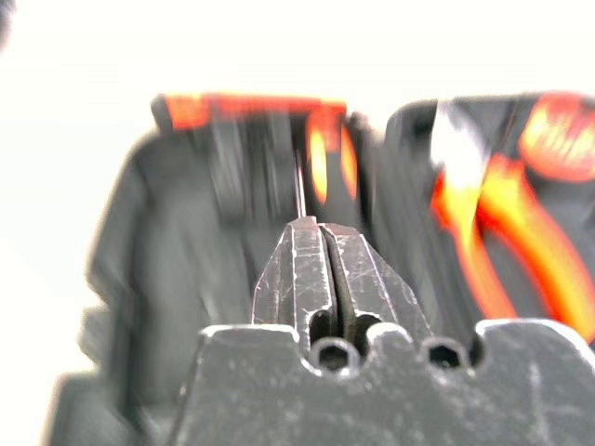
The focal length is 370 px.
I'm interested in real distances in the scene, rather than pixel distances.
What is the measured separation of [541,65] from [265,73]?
0.237 meters

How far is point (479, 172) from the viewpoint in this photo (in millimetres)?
213

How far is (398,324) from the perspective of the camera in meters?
0.060

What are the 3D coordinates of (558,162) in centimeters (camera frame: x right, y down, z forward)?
(15.2, -3.5, 21.2)

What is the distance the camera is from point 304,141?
0.220 meters

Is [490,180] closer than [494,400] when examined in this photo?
No

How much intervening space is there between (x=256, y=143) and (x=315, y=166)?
44 mm

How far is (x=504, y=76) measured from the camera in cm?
30.7

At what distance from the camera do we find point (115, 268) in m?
0.171

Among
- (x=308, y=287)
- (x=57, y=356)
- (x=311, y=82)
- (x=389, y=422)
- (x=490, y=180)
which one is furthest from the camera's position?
(x=311, y=82)

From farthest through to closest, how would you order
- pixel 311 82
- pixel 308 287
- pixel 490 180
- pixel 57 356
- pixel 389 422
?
1. pixel 311 82
2. pixel 490 180
3. pixel 57 356
4. pixel 308 287
5. pixel 389 422

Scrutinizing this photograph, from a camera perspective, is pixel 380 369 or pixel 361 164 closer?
pixel 380 369

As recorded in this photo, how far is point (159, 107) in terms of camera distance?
242mm

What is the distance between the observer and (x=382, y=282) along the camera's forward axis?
2.68 inches

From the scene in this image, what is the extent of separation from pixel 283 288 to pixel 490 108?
222 mm

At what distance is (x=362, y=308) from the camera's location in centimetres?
6.1

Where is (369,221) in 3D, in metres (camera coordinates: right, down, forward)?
(0.038, -0.001, 0.188)

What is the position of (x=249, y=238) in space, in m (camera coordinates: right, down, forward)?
(-0.024, 0.008, 0.201)

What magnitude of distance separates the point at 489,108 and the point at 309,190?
5.16 inches

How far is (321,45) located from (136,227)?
24.4 cm

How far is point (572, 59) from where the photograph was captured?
0.320 meters

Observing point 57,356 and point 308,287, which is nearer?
point 308,287
